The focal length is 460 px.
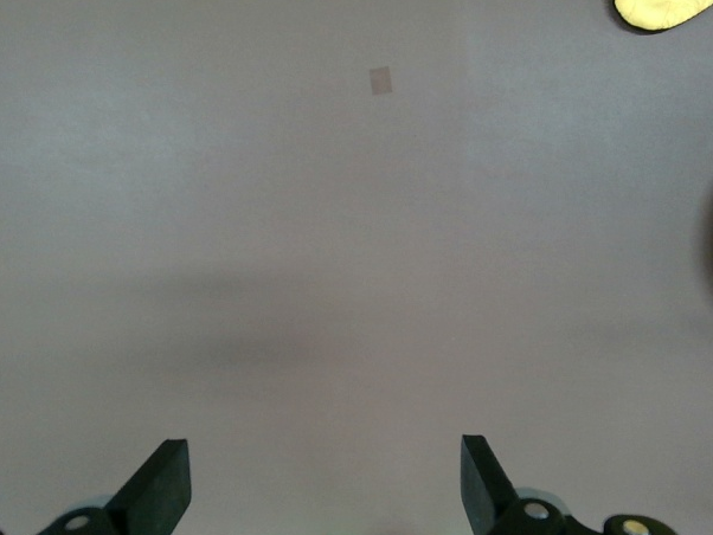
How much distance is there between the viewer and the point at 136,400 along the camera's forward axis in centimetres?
64.4

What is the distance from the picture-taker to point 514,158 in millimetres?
545

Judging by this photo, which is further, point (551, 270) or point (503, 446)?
point (503, 446)

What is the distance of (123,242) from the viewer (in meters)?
0.602

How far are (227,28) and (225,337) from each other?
15.16 inches

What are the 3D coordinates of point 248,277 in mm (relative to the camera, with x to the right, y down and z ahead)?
(-141, 13, 597)

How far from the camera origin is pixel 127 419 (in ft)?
2.134

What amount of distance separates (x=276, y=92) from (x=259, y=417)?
0.427 meters

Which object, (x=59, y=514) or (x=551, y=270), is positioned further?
(x=59, y=514)

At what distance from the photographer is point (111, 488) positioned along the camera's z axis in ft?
2.213

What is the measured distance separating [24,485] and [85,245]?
0.395 metres

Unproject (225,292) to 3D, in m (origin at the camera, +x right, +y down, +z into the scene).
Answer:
(-0.172, 0.034, 0.603)

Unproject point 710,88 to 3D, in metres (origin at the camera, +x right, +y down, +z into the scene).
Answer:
(0.399, -0.202, 0.516)

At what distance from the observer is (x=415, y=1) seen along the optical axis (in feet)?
1.713

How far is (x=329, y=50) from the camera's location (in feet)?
1.765

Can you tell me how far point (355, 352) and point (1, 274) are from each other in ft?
1.629

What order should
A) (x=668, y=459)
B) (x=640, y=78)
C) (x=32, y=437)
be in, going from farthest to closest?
(x=32, y=437), (x=668, y=459), (x=640, y=78)

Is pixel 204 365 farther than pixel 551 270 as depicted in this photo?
Yes

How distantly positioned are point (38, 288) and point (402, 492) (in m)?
0.578

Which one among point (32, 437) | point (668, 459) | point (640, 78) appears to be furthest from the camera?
point (32, 437)

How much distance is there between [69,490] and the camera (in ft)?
2.234

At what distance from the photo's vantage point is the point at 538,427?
60.6 centimetres

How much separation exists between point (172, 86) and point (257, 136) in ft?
0.396
